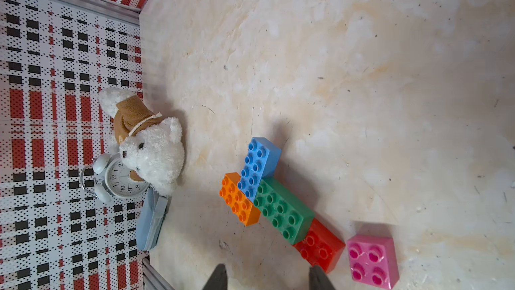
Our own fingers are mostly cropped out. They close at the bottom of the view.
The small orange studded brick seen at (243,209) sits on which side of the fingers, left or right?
Left for the small orange studded brick seen at (243,209).
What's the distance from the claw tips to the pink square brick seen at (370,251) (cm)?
Roughly 12.1 centimetres.
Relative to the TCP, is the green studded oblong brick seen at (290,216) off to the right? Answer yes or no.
yes
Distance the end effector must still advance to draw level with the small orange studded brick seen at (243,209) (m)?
Approx. 0.151 metres.
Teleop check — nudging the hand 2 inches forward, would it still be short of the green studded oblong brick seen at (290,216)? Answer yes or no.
yes
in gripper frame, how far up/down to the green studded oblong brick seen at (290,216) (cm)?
The TCP, moving up or down in the tool frame to center on the green studded oblong brick seen at (290,216), needs to go 6.0 centimetres down.
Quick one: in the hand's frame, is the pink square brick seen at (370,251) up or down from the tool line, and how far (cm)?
The gripper's vertical error to the pink square brick seen at (370,251), expressed in its own frame, is 5.7 centimetres down.
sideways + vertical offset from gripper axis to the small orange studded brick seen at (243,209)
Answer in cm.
The in-plane displacement from the gripper axis to the small orange studded brick seen at (243,209) amounts to 2.4 centimetres to the left and 9.0 centimetres down.
